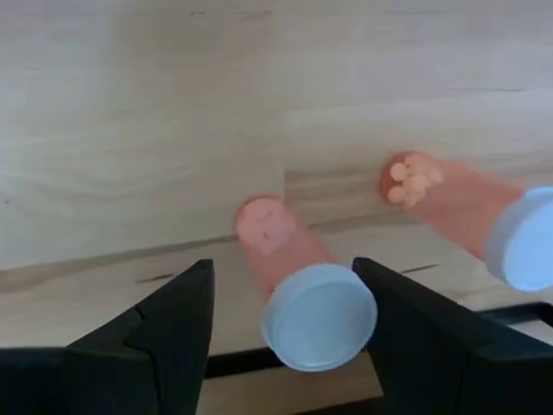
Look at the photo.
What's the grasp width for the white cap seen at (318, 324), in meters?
~0.025 m.
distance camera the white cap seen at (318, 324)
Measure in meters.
~0.082 m.
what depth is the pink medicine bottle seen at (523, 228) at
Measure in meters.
~0.087 m.
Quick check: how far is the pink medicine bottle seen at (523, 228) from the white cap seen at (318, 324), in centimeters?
~5.4 cm.
